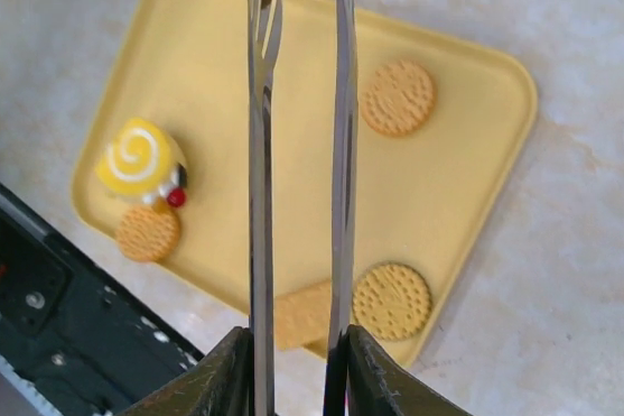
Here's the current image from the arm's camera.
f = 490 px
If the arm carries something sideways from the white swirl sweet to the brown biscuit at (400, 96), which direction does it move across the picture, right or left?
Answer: right
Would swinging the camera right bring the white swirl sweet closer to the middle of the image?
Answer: no
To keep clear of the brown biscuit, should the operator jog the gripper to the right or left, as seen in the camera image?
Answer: left
